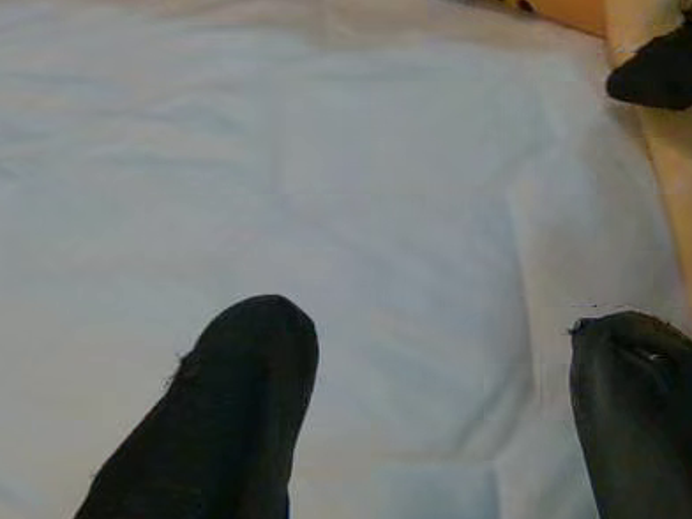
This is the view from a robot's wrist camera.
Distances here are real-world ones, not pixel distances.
(1) how far away is the spot at [615, 62] from the spot at [311, 200]
Tell me briefly.
Solution: They're about 14.3 cm apart.
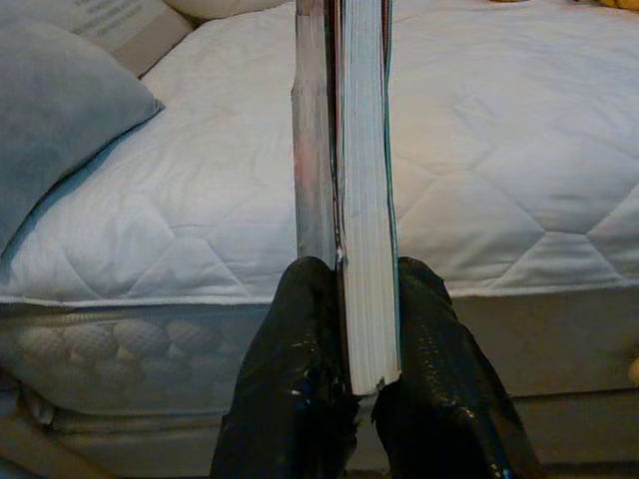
(2) how far away is the spot at [357, 295] from the spot at [600, 166]
Tell me briefly.
Solution: They're about 41.2 cm apart.
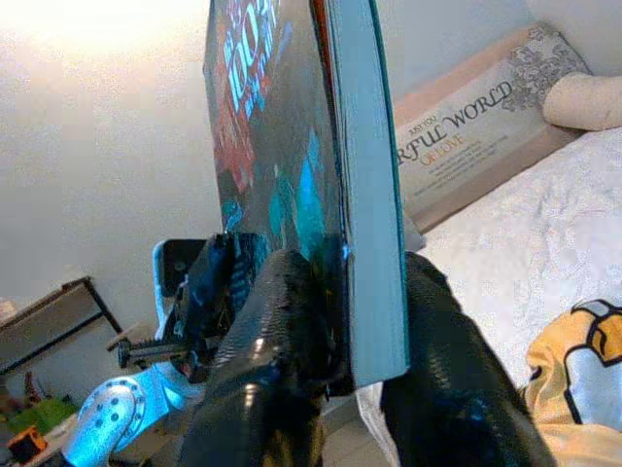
(3) how far away is the spot at [601, 374] from the spot at [608, 171]
Tell me briefly.
Solution: They're about 86.1 cm apart.
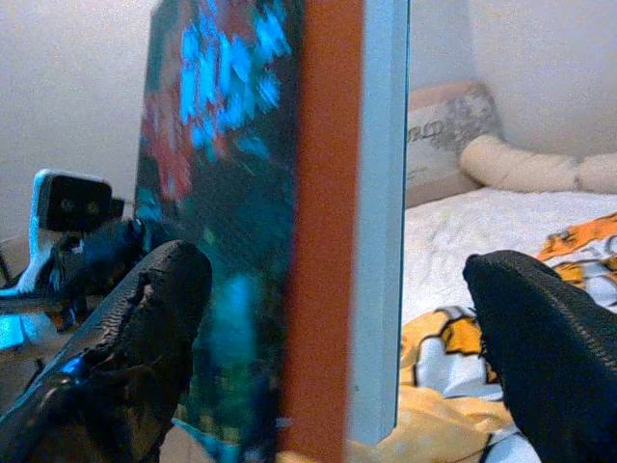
(4) how far away is the spot at [237, 44] from the spot at [362, 76]
Tell me briefly.
Solution: They're about 5.5 cm apart.
